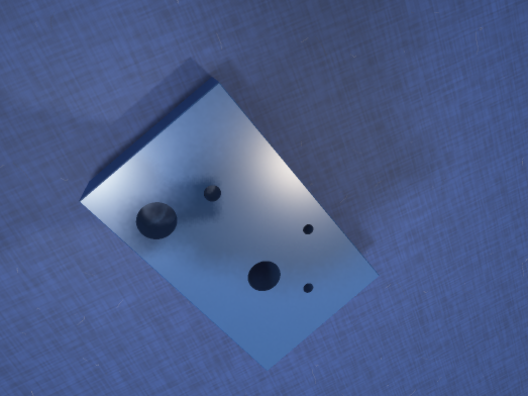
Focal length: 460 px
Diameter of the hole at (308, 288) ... 6 millimetres
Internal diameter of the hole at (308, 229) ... 6 millimetres
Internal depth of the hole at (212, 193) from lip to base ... 7 millimetres
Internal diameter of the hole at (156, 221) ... 19 millimetres
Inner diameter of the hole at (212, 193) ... 9 millimetres
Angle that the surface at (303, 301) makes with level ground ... 0°
